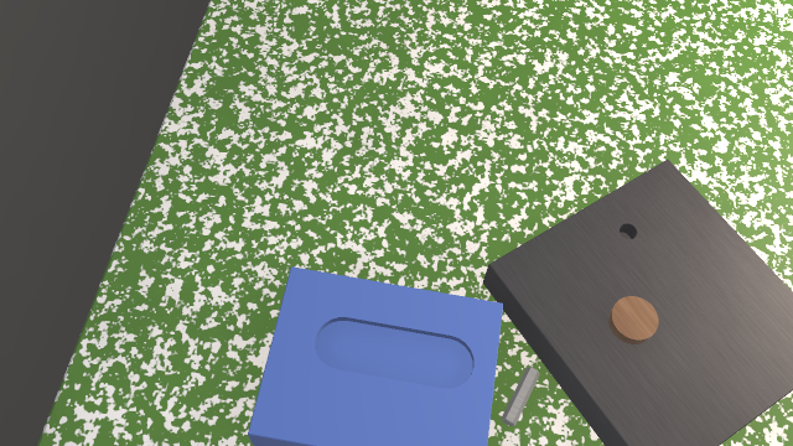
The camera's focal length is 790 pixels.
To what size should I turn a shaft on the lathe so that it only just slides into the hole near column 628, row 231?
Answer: 11mm
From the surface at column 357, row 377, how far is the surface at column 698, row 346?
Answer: 196mm
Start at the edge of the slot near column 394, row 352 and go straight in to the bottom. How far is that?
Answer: 5mm
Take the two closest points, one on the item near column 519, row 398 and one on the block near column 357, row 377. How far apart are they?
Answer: 9mm
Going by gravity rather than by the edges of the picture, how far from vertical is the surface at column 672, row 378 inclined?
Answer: 90°
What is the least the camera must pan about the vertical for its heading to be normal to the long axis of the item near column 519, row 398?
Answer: 61°
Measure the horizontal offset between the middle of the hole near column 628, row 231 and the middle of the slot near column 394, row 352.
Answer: 165mm
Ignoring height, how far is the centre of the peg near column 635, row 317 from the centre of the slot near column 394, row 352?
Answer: 139mm
